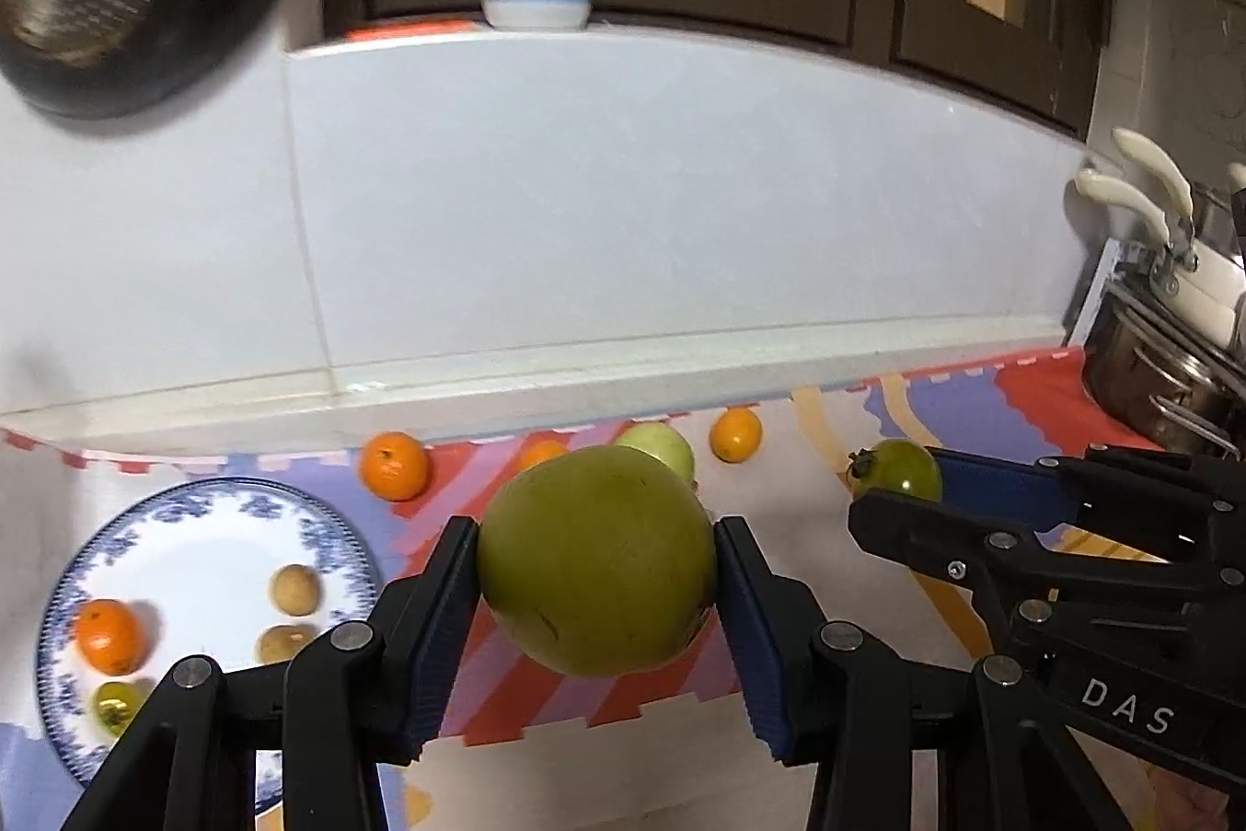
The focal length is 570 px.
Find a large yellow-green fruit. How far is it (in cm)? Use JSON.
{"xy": [594, 547], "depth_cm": 9.8}
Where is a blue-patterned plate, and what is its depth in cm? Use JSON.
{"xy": [195, 555], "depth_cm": 25.9}
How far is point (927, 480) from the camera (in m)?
0.149
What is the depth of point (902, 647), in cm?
24.2
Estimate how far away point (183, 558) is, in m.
0.255
